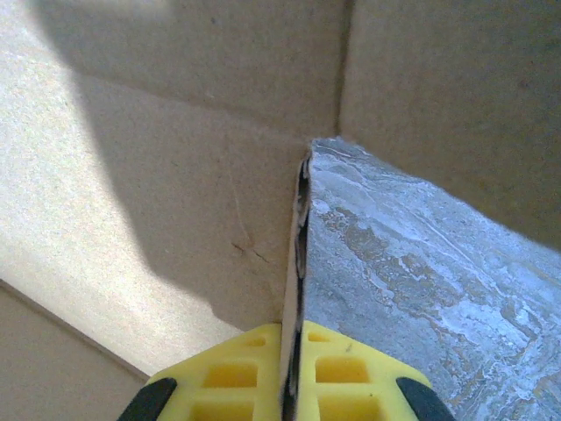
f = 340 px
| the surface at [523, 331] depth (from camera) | 22.9 cm |
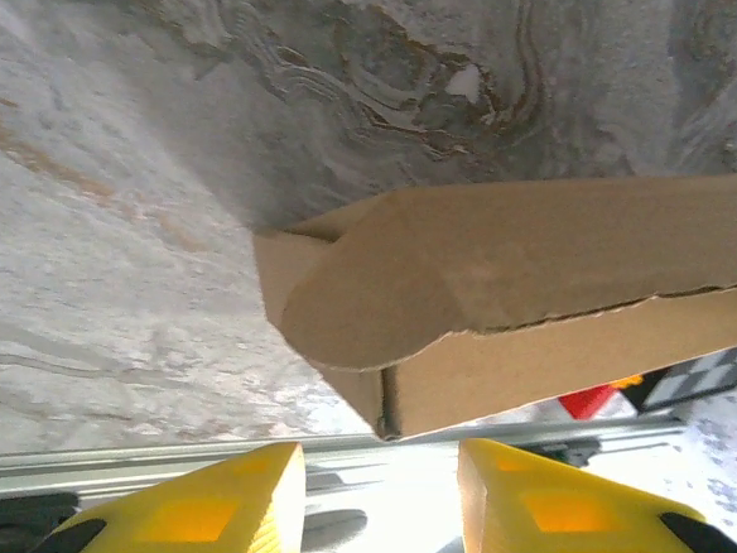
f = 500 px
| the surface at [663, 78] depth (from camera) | 31.0 cm |
